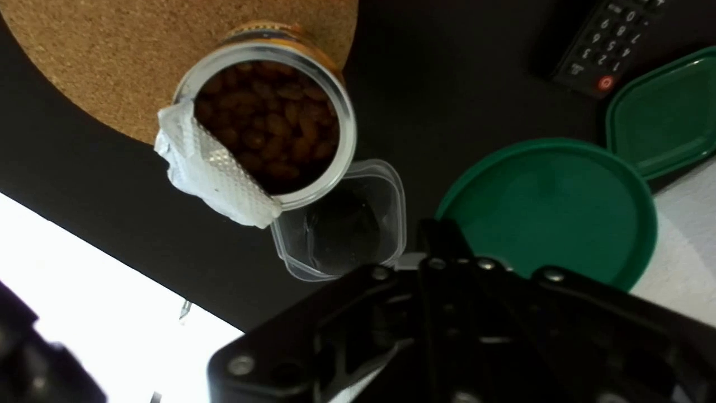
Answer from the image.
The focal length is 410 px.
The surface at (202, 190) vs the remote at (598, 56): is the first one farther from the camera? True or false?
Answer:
False
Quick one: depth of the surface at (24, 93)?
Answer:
Estimated at 0.238 m.
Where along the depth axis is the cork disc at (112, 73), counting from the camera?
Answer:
About 0.232 m from the camera.
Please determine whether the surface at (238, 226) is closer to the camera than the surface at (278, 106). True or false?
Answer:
False
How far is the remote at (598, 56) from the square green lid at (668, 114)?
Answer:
Estimated: 0.098 m.
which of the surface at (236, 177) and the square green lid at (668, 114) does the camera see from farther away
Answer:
The square green lid at (668, 114) is deeper.
